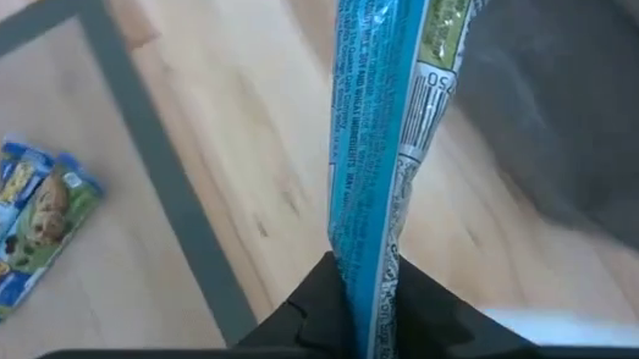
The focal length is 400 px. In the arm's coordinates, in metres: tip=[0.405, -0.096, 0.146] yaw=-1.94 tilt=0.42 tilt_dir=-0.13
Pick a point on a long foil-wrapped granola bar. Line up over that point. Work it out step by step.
Long foil-wrapped granola bar: at (379, 137)
Spot straight below the gripper: (361, 239)
Offset right in the picture ≈ 0.005 m
Offset up in the picture ≈ 0.030 m
Picture right, in the arm's axes = (cos(yaw), sin(yaw)) = (cos(-1.94), sin(-1.94)) = (-0.361, -0.933)
Picture up, in the arm's axes = (-sin(yaw), cos(yaw)) = (0.933, -0.361)
Move = offset right × picture right + offset up × picture up = 0.005 × (-0.361, -0.933) + 0.030 × (0.933, -0.361) = (0.026, -0.015) m
Goal = tip + move = (0.405, -0.096) + (0.026, -0.015) = (0.431, -0.111) m
Distance to move = √(0.026² + (-0.015)²) = 0.030 m
Lined up already (within 0.02 m)? 0.030 ≥ 0.02, so no
